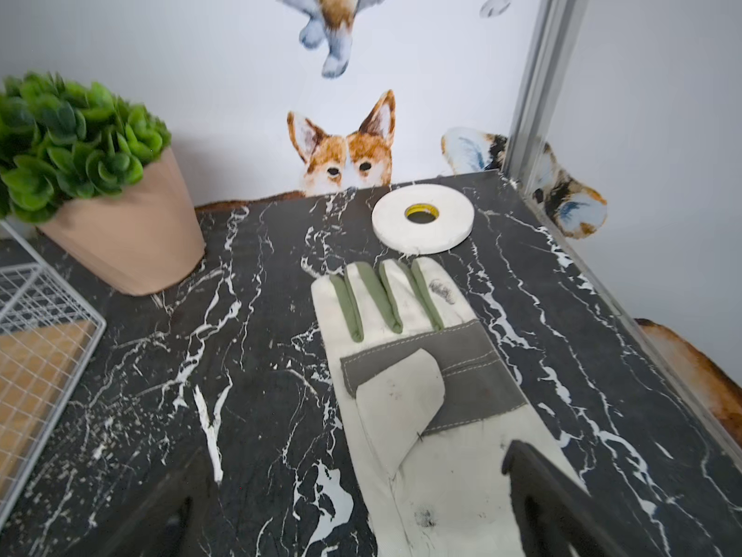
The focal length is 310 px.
### Looking at the frame, which way is the white-and-grey work glove @ (435, 411) from the potted plant @ (67, 161), up or down?
down

### The white-and-grey work glove @ (435, 411) stays where it is. Does the potted plant @ (67, 161) need to be moved left or right to reach it?
right

### Is the white tape roll @ (420, 200) within 20 inches of the gripper's fingertips by straight-line distance?
yep

